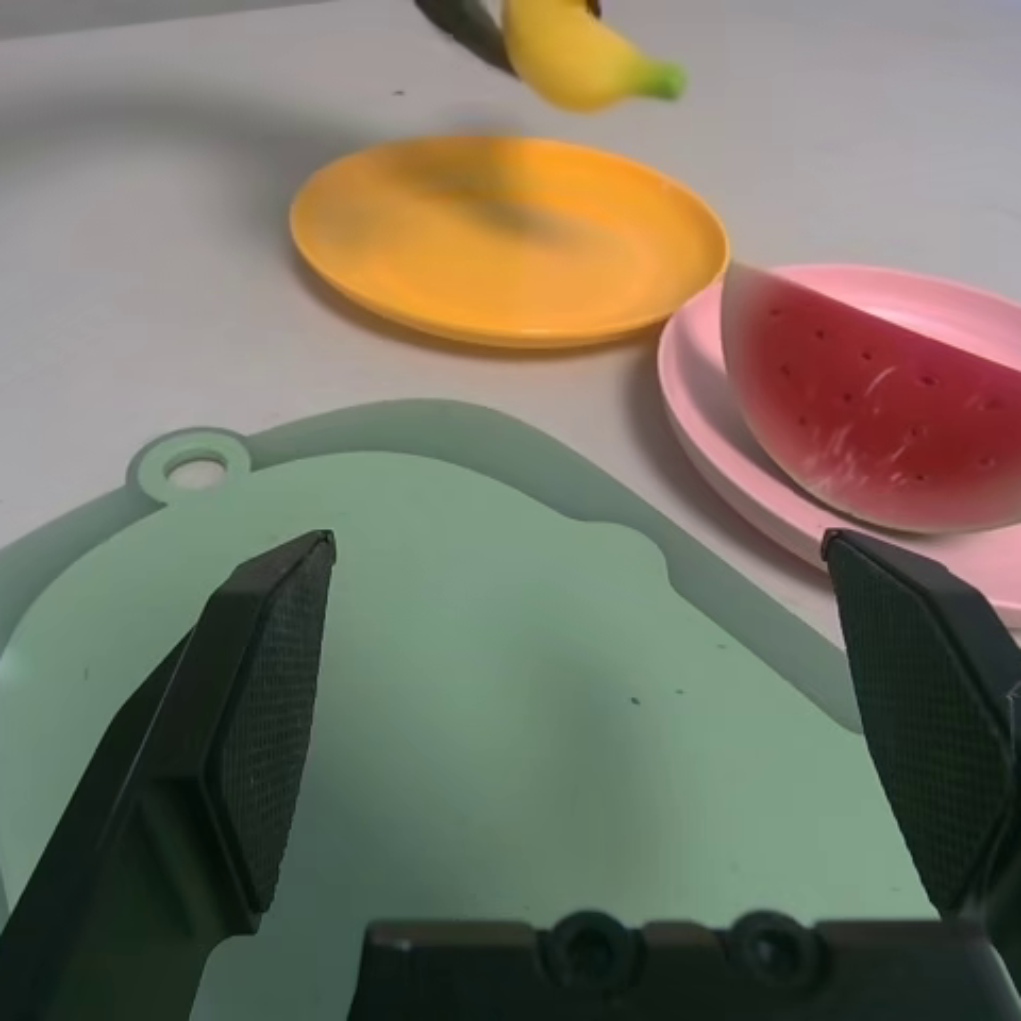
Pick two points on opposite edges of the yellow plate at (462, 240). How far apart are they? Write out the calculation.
Real span ≈ 19.9 cm
Edges: (293, 232), (727, 253)
Apparent span = sqrt((727 - 293)^2 + (253 - 232)^2) = 435 px
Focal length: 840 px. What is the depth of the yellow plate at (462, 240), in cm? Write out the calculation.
Distance = focal length * real span / apparent span = 840 * 19.9 / 435 = 38.4 cm
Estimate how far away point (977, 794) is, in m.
0.08
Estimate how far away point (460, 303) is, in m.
0.37
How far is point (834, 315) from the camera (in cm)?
24.7
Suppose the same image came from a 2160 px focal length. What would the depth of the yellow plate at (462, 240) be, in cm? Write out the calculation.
Distance = focal length * real span / apparent span = 2160 * 19.9 / 435 = 98.8 cm
